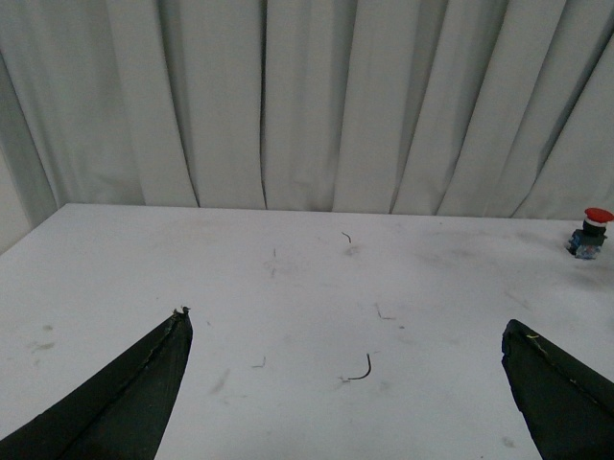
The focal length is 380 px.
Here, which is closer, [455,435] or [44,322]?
[455,435]

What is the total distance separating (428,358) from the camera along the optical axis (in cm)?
42.1

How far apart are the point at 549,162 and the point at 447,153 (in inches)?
6.70

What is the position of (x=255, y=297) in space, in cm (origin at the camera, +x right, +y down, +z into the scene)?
(-6.8, 8.2, 49.8)

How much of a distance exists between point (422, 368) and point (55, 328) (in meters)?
0.42

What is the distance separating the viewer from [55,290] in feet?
1.62

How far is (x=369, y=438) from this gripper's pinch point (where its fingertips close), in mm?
291

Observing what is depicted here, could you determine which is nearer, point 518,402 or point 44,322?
point 518,402

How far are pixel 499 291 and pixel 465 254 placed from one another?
3.57 inches

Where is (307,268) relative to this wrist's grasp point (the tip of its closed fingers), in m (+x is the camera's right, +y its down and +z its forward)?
(-0.009, 0.028, 0.454)

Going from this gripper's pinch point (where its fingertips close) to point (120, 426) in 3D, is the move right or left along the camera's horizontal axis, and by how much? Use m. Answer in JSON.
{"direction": "left", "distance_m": 0.043}

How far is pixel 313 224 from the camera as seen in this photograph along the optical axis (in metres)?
0.66

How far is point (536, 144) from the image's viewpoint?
604mm

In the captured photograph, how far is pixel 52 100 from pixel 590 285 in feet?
2.77

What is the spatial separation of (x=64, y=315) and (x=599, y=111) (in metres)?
0.79

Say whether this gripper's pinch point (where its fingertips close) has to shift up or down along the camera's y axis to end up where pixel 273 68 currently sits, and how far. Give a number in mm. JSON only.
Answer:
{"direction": "up", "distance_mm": 259}

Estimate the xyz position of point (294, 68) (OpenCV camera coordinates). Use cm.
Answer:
(-2.0, -23.8, 54.5)

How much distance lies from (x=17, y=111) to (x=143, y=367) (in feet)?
2.22

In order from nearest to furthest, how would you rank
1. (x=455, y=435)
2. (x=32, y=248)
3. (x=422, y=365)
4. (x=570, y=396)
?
1. (x=570, y=396)
2. (x=455, y=435)
3. (x=422, y=365)
4. (x=32, y=248)

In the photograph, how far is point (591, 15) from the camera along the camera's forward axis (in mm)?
493

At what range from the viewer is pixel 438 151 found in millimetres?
621

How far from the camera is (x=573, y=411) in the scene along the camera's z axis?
3.01 inches

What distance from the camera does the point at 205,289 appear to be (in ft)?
1.67

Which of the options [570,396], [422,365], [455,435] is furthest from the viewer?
[422,365]

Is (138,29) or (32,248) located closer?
(138,29)

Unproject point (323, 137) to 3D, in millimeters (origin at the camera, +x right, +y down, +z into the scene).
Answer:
(26, -156, 613)

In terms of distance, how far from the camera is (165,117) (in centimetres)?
58.0
